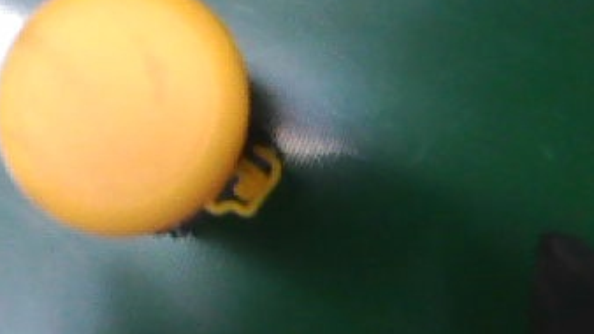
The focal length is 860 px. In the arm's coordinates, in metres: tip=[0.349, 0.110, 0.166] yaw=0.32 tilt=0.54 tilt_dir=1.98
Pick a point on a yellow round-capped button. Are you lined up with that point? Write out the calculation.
Yellow round-capped button: at (123, 94)
Going straight down, the gripper lands at: (272, 284)
Offset right in the image: about -0.018 m
Offset up in the image: about 0.030 m
Image right, in the arm's axes = (cos(yaw), sin(yaw)) = (cos(0.32), sin(0.32)) = (0.949, 0.315)
Image up, in the arm's axes = (-sin(yaw), cos(yaw)) = (-0.315, 0.949)
Move = offset right * image right + offset up * image up = -0.018 * (0.949, 0.315) + 0.030 * (-0.315, 0.949) = (-0.027, 0.023) m
Goal = tip + move = (0.349, 0.110) + (-0.027, 0.023) = (0.322, 0.133) m
Distance to move = sqrt((-0.027)^2 + 0.023^2) = 0.035 m
Lined up (within 0.02 m)? 0.035 >= 0.02, so no
